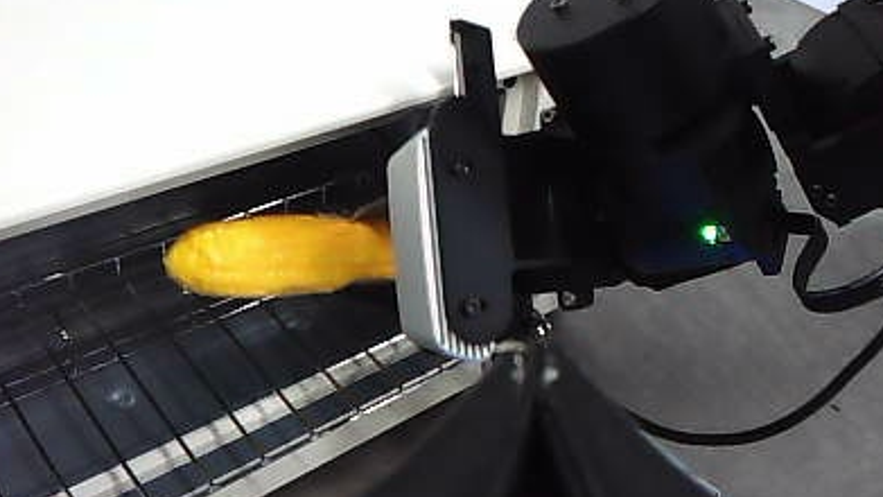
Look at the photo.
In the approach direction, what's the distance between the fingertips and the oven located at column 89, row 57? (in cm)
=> 30.4 centimeters
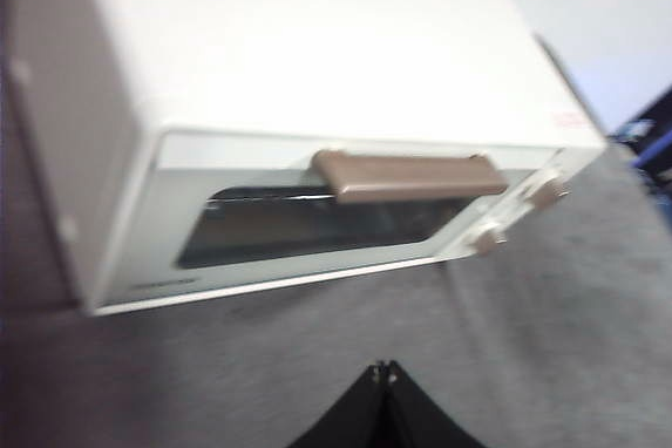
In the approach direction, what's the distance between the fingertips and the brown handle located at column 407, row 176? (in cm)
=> 17.2 centimeters
